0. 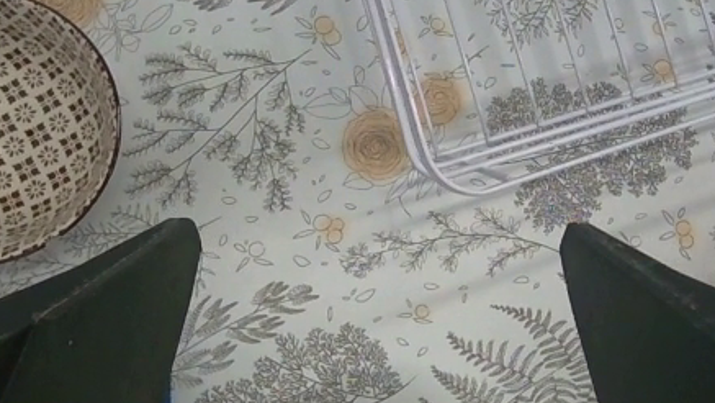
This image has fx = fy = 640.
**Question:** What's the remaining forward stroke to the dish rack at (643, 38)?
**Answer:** 21.9 cm.

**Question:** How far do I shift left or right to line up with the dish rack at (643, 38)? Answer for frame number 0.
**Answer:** 15.5 cm right.

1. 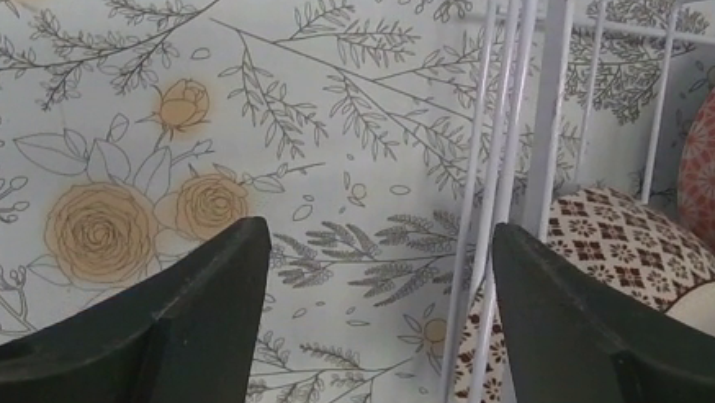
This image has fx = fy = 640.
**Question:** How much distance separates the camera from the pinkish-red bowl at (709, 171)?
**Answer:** 23.6 cm.

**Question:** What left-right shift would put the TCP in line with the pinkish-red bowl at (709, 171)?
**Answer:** 12.1 cm right.

